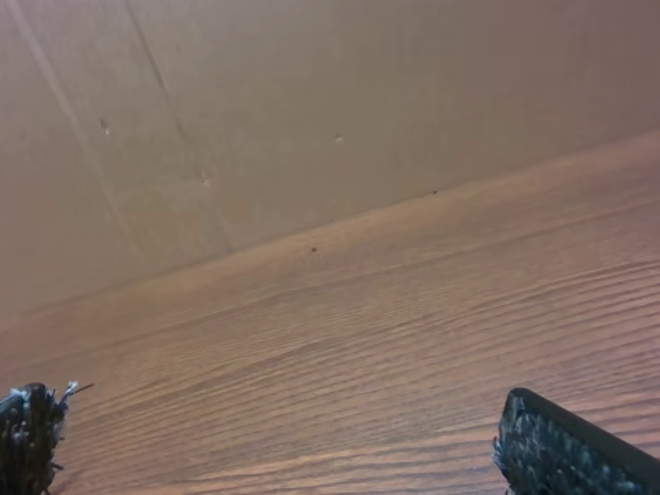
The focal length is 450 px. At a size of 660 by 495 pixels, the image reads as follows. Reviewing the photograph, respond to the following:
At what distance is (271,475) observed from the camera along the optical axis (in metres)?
0.301

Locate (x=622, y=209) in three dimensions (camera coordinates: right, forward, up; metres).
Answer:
(0.282, 0.459, 0.037)

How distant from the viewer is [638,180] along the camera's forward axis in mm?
497

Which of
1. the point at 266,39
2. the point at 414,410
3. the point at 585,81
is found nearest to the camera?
the point at 414,410

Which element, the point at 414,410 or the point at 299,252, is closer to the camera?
the point at 414,410

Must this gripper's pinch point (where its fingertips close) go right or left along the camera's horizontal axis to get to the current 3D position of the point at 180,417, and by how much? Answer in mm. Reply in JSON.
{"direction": "left", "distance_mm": 119}

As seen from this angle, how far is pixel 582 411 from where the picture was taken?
0.930 ft

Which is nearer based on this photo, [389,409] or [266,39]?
[389,409]

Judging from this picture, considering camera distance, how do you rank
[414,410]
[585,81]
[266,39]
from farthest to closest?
[585,81], [266,39], [414,410]

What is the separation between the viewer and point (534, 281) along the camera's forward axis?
1.321ft

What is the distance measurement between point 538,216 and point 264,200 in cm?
33.9

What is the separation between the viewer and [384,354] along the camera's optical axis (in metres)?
0.374

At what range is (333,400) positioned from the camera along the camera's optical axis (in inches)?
13.57

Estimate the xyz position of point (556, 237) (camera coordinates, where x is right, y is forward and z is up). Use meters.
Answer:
(0.217, 0.451, 0.010)

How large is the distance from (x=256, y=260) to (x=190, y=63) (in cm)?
26.6

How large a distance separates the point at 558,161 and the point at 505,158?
0.063m

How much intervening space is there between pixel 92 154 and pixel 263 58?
27.0 cm

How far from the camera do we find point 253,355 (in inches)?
16.64

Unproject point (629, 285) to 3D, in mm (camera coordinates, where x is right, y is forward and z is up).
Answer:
(230, 367, -29)

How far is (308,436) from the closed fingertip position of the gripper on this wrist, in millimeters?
248

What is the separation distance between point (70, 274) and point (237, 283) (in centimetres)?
30.7

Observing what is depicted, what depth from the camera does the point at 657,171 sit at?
502 millimetres

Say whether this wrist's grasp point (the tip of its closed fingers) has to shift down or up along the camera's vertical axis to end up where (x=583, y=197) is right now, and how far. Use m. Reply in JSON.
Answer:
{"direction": "up", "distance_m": 0.088}

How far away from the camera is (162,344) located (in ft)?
1.588

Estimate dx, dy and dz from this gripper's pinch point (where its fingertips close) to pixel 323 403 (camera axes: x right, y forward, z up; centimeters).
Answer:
(0.4, 25.0, -8.6)

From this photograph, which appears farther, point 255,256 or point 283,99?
point 255,256

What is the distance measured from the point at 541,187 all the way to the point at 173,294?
1.566ft
